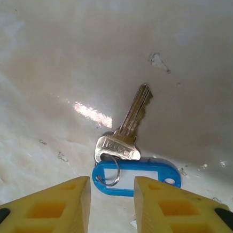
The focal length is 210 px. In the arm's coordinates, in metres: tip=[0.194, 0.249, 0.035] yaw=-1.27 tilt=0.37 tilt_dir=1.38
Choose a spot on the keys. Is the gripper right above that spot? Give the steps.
Keys: at (129, 126)
Spot straight below the gripper: (126, 160)
Offset right in the image ≈ 0.001 m
Offset up in the image ≈ 0.020 m
Image right, in the arm's axes = (cos(yaw), sin(yaw)) = (cos(-1.27), sin(-1.27)) = (0.296, -0.955)
Image up, in the arm's axes = (-sin(yaw), cos(yaw)) = (0.955, 0.296)
Move = offset right × image right + offset up × image up = 0.001 × (0.296, -0.955) + 0.020 × (0.955, 0.296) = (0.019, 0.005) m
Goal = tip + move = (0.194, 0.249) + (0.019, 0.005) = (0.213, 0.254) m
Length of the move = √(0.019² + 0.005²) = 0.01965 m
Lined up (within 0.02 m)? 0.01965 < 0.02, so yes
